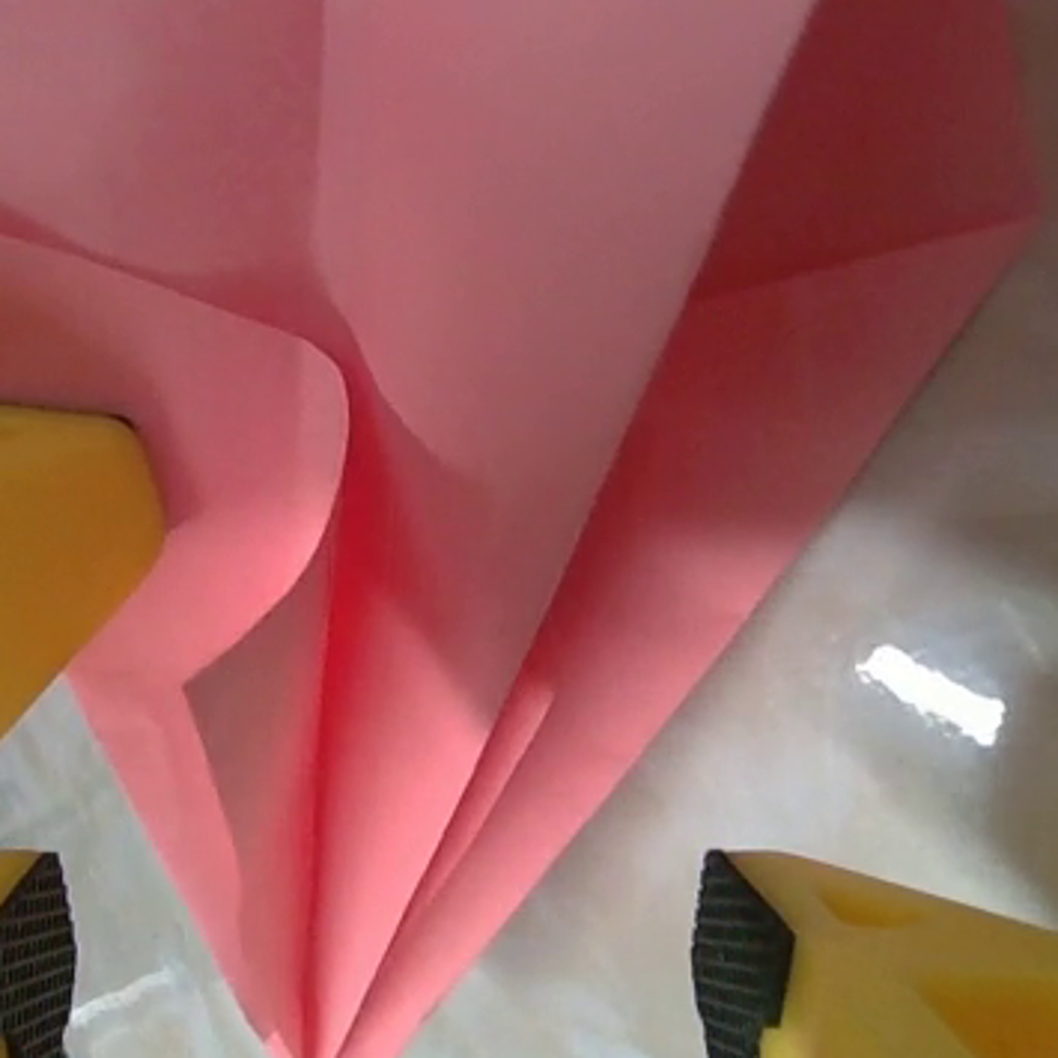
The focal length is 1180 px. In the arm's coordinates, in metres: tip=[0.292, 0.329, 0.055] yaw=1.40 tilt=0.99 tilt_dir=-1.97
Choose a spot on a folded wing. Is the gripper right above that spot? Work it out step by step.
Folded wing: at (320, 123)
Where the gripper would land: (738, 758)
Offset right in the picture ~ -0.025 m
Offset up in the picture ~ 0.061 m
Picture right, in the arm's axes = (cos(yaw), sin(yaw)) = (cos(1.40), sin(1.40)) = (0.170, 0.985)
Picture up, in the arm's axes = (-sin(yaw), cos(yaw)) = (-0.985, 0.170)
Move = offset right * picture right + offset up * picture up = -0.025 * (0.170, 0.985) + 0.061 * (-0.985, 0.170) = (-0.064, -0.014) m
Goal = tip + move = (0.292, 0.329) + (-0.064, -0.014) = (0.228, 0.315) m
Distance to move = sqrt((-0.064)**2 + (-0.014)**2) = 0.066 m
Lined up (within 0.02 m)? 0.066 >= 0.02, so no
